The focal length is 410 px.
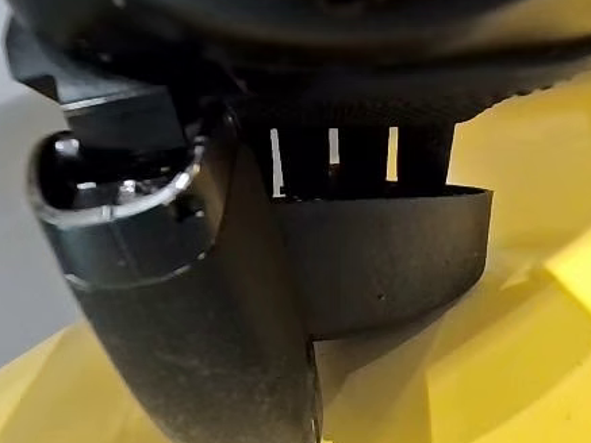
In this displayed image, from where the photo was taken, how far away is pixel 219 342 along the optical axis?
0.060 m

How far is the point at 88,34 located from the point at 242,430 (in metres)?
0.063

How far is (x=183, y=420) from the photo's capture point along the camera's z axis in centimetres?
6.7

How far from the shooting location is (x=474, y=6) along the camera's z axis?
1.83 inches

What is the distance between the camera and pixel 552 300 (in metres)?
0.103

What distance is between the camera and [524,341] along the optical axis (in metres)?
0.098

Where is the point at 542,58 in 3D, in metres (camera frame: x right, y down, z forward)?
(0.032, -0.021, 0.053)

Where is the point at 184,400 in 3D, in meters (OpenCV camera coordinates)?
(-0.018, 0.028, 0.065)

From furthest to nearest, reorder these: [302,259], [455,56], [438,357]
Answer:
[438,357] > [302,259] > [455,56]

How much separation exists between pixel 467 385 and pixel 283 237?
63mm

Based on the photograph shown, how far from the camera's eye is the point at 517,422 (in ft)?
0.272

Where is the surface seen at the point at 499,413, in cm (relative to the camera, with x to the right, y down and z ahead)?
(4.6, 4.3, 8.7)

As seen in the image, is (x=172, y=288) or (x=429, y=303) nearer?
(x=172, y=288)

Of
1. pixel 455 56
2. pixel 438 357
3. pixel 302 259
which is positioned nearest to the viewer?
pixel 455 56

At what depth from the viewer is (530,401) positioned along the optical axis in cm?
8.5

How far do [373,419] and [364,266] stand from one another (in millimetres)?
48

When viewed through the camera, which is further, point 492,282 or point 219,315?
point 492,282

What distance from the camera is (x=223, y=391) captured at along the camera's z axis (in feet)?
0.212

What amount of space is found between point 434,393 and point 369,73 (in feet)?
0.271

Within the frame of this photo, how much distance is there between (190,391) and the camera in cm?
6.4

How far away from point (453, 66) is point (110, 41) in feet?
0.142
